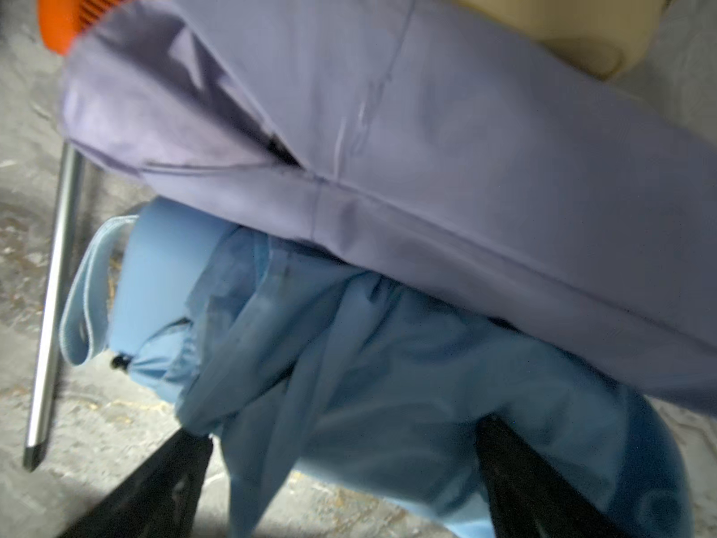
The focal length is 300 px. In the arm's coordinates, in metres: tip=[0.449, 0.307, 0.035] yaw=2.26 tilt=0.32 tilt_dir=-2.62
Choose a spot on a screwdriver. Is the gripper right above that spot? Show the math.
Screwdriver: pixel (58, 279)
Where the gripper would land: (343, 392)
Error right in the image ≈ -0.101 m
Error up in the image ≈ 0.042 m
Image right, in the arm's axes = (cos(yaw), sin(yaw)) = (cos(2.26), sin(2.26)) = (-0.636, 0.772)
Image up, in the arm's axes = (-sin(yaw), cos(yaw)) = (-0.772, -0.636)
Move = error right × image right + error up × image up = -0.101 × (-0.636, 0.772) + 0.042 × (-0.772, -0.636) = (0.032, -0.105) m
Goal = tip + move = (0.449, 0.307) + (0.032, -0.105) = (0.481, 0.202) m
Length of the move = √(0.032² + (-0.105)²) = 0.110 m
Lined up (within 0.02 m)? 0.110 ≥ 0.02, so no
